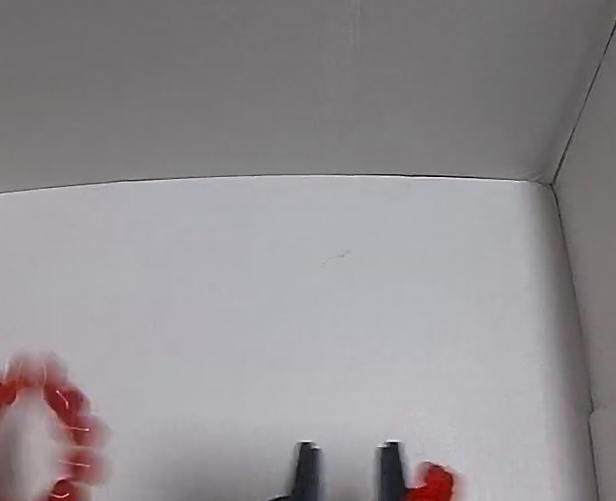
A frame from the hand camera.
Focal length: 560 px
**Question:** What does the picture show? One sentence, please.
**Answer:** A gripper's two dark fingers reach into a pale box-like space, with a curved string of red beads at the left and a red object near the fingers.

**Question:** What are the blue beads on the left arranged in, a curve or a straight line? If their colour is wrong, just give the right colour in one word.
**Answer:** Red

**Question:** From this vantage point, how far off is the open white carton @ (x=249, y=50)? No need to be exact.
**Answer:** roughly 202 mm

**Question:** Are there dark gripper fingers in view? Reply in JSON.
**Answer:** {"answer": "yes"}

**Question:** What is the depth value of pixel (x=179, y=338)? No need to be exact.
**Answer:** roughly 224 mm

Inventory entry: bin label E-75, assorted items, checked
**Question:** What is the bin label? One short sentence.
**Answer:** The bin label is E-75.

